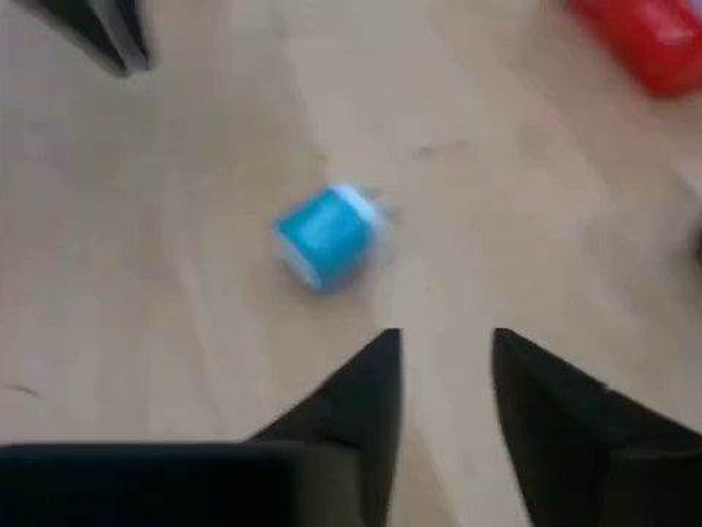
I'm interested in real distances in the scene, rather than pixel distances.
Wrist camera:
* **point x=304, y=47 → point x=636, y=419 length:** 259 mm
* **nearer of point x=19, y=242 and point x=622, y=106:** point x=19, y=242
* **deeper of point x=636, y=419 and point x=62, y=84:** point x=62, y=84
